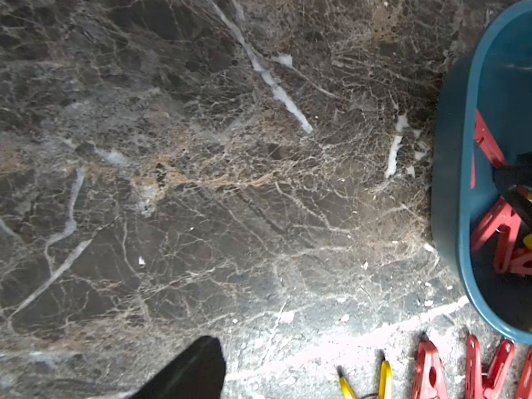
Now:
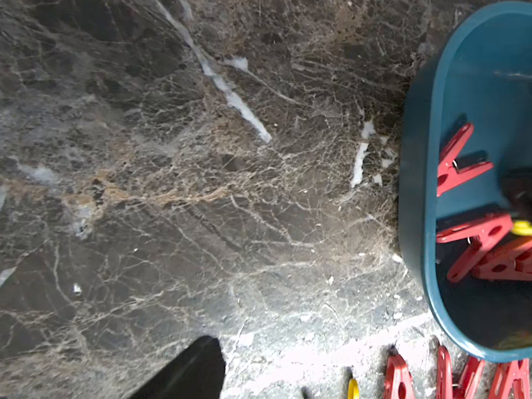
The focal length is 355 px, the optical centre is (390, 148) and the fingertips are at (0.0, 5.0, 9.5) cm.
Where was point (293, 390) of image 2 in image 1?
[329, 368]
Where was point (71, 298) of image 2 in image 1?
[136, 270]
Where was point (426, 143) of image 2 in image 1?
[461, 135]
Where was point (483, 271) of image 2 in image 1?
[515, 265]
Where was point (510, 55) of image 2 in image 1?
out of view
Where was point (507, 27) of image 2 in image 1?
out of view
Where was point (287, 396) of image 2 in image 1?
[324, 373]
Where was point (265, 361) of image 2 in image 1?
[304, 339]
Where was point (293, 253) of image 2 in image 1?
[331, 237]
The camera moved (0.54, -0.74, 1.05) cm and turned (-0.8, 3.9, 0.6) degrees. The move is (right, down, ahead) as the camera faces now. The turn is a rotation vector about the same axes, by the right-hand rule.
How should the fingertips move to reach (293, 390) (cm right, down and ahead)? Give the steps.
In image 1: (329, 368)
Lens distortion: small
Without the rotation = (329, 368) rotated by (0.8, -3.9, -0.6) degrees = (307, 365)
Shift in y = 365 - 390 = -25 px
Pixels from centre = 365 - 148 = 217 px
Depth = (focal length * move down - pixels from centre * move ahead) / shift = (355 * (-0.74) - 217 * 1.05) / (-25) = (-262.7 - 227.85) / (-25) = -490.55 / (-25) = 19.6 cm
Right of the camera ≈ -5.4 cm
Down from the camera ≈ 12.5 cm
Offset = (right, down, depth) - fingertips = (-5.4, 12.5, 19.6) - (0.0, 5.0, 9.5) = (-5.4, 7.5, 10.1) cm
Between the fingers? no
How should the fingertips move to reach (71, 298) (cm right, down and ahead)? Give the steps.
In image 1: (136, 270)
Lens distortion: small
Without the rotation = (136, 270) rotated by (0.8, -3.9, -0.6) degrees = (100, 274)
Shift in x = 100 - 71 = 29 px
Pixels from centre = 100 - 390 = -290 px
Depth = (focal length * move right - pixels from centre * move ahead) / shift = (355 * 0.54 - (-290) * 1.05) / 29 = (191.7 - (-304.5)) / 29 = 496.2 / 29 = 17.1 cm
Right of the camera ≈ -15.4 cm
Down from the camera ≈ 6.8 cm
Offset = (right, down, depth) - fingertips = (-15.4, 6.8, 17.1) - (0.0, 5.0, 9.5) = (-15.4, 1.8, 7.6) cm
Between the fingers? no
